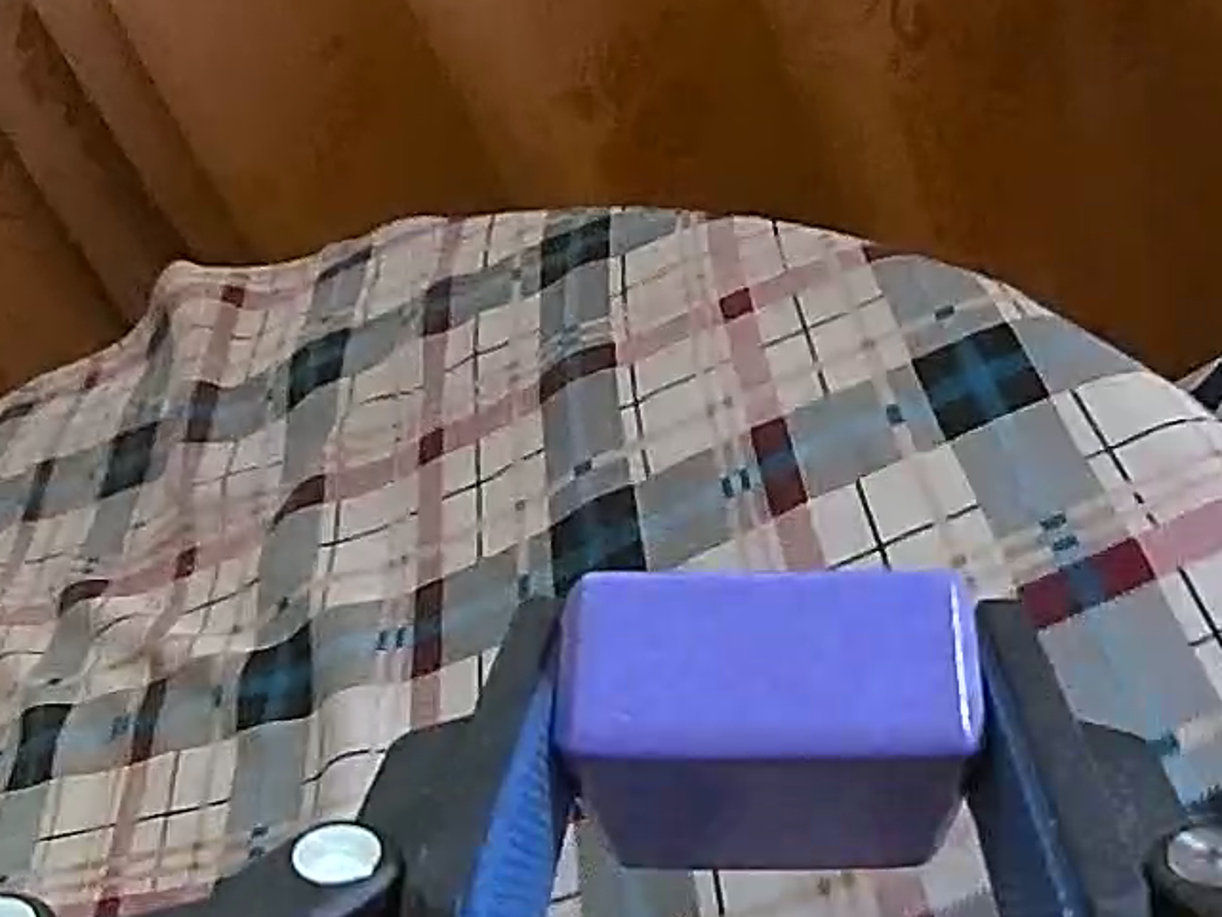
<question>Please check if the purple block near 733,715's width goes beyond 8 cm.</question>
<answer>no</answer>
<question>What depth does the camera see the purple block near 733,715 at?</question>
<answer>Approximately 9.8 cm.</answer>
